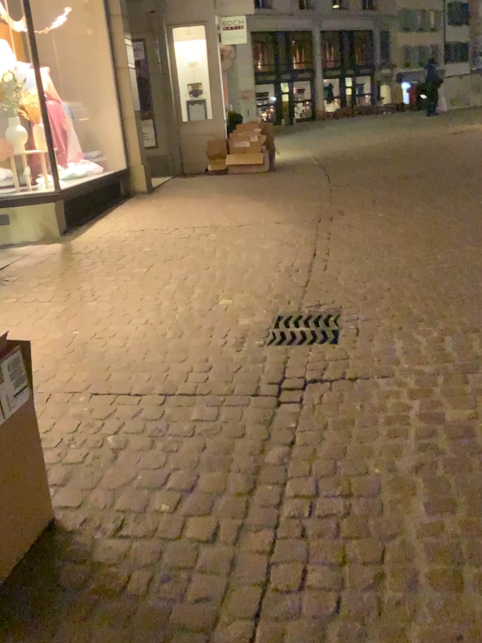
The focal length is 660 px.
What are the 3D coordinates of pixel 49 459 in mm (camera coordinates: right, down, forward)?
(-714, 515, 2456)

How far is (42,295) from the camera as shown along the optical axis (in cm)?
442

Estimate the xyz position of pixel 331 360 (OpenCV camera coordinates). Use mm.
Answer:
(421, 181, 3089)

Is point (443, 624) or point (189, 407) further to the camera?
point (189, 407)

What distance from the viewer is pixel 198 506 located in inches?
86.0

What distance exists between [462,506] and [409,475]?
0.22m

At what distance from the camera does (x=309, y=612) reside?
172cm

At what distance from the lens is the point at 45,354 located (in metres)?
3.45

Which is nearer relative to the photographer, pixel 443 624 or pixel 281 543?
pixel 443 624

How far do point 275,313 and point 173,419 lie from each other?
3.98 ft

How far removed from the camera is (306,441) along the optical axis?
2.48 m

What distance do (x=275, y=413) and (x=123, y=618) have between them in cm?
111

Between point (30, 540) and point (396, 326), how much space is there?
2055 mm

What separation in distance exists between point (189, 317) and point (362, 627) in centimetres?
237

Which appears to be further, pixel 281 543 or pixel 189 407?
pixel 189 407

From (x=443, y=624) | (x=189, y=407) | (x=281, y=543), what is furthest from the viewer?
(x=189, y=407)

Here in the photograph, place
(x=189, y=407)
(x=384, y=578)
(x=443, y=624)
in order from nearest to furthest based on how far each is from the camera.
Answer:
(x=443, y=624) → (x=384, y=578) → (x=189, y=407)

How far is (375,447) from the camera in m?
2.36

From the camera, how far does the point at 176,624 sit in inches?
68.5

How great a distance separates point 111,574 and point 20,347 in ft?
2.33

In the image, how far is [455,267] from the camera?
4108 millimetres

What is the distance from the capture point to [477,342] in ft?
9.91

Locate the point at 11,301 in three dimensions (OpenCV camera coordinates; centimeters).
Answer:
(-152, -13, 433)
